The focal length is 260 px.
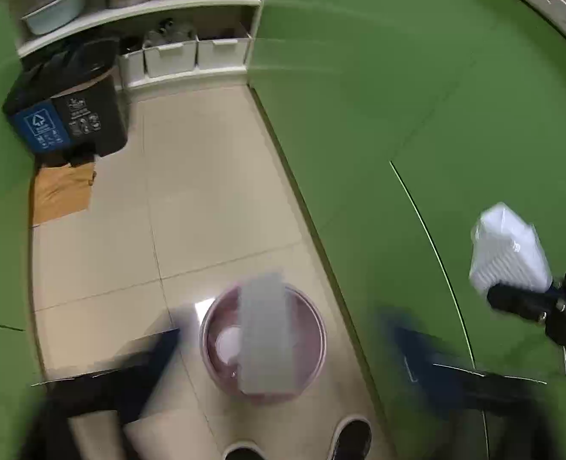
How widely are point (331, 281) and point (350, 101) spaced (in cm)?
50.1

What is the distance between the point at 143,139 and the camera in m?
0.82

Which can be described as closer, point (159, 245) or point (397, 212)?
point (397, 212)

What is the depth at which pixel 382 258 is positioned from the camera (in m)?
0.50

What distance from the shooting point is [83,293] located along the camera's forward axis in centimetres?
57.7

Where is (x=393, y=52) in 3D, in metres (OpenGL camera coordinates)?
(0.175, 0.288, -0.323)

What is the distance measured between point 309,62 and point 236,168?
16.68 inches

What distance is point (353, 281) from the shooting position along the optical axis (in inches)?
24.28

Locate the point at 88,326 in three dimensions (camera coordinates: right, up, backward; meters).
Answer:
(-0.547, -0.262, -0.547)

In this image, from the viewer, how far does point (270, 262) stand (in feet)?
2.45

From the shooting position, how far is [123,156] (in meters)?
0.78

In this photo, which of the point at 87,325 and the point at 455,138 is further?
the point at 87,325

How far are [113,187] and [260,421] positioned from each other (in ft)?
2.73

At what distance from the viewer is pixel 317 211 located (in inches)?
28.23

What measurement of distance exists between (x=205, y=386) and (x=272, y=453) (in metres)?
0.27

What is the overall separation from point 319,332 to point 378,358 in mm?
271

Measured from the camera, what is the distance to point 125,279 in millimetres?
630

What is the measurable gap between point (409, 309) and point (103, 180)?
947 millimetres

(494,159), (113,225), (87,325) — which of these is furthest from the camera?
(113,225)

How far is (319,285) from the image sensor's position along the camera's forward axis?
0.75m

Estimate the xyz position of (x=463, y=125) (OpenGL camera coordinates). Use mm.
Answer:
(233, 138, -262)

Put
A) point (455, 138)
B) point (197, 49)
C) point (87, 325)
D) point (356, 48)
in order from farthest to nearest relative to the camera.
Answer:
point (197, 49) → point (87, 325) → point (356, 48) → point (455, 138)

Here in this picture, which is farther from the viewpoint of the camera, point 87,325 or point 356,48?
point 87,325
